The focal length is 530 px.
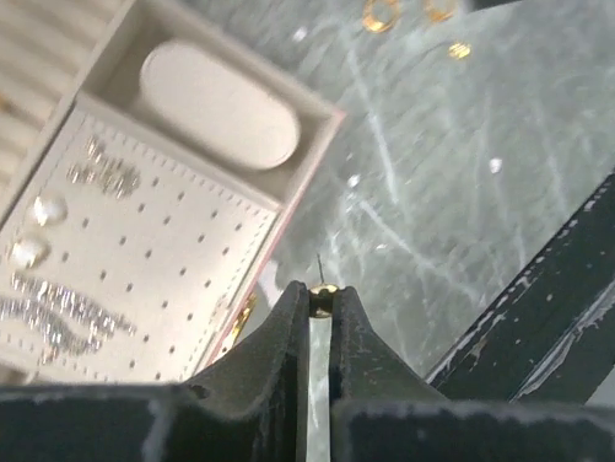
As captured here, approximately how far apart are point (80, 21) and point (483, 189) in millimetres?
262

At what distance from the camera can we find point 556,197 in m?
0.378

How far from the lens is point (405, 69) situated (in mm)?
342

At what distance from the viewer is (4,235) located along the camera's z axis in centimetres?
22.2

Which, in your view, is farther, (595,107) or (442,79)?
(595,107)

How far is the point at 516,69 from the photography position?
0.363 metres

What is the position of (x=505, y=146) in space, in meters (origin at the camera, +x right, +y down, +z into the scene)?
(0.140, -0.059, 0.364)

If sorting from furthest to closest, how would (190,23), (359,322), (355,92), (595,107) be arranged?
(595,107)
(355,92)
(190,23)
(359,322)

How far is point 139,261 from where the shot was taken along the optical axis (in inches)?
9.18

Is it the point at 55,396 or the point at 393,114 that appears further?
the point at 393,114

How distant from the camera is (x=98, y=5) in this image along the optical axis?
230 mm

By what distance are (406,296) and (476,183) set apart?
0.304 ft

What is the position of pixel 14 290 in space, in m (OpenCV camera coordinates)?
(-0.118, 0.024, 0.222)

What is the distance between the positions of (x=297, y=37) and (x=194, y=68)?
0.379 ft

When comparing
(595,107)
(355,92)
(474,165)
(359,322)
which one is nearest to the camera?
(359,322)

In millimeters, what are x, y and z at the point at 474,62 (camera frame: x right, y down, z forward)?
(115, -116, 354)

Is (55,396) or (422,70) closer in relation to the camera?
(55,396)

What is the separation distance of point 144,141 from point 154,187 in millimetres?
20

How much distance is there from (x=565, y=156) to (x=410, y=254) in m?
0.144

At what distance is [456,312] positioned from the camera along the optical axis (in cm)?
36.2

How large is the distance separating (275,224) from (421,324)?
0.160 meters

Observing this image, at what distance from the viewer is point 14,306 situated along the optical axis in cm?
22.2

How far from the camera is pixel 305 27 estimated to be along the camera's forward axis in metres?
0.323
